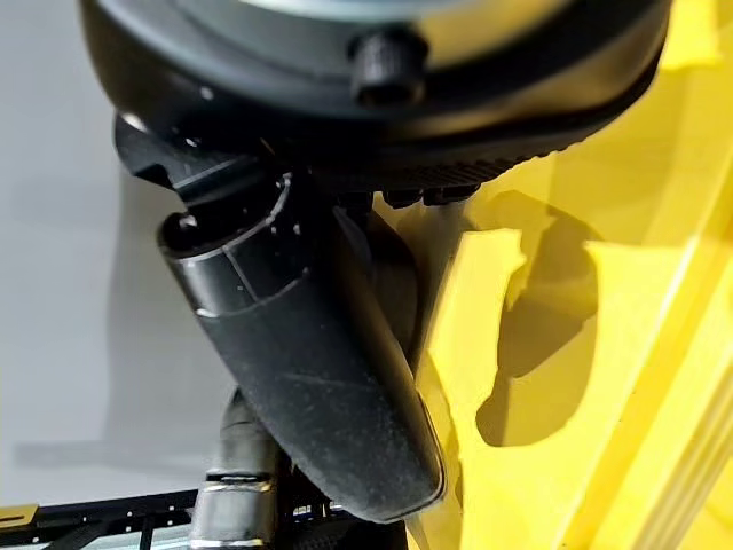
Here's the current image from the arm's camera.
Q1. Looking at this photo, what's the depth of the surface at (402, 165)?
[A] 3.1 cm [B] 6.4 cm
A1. B

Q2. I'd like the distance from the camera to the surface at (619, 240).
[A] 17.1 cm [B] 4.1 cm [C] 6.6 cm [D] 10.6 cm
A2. D

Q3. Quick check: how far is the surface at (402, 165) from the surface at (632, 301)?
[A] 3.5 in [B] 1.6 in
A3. A

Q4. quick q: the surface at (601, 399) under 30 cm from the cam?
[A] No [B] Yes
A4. B

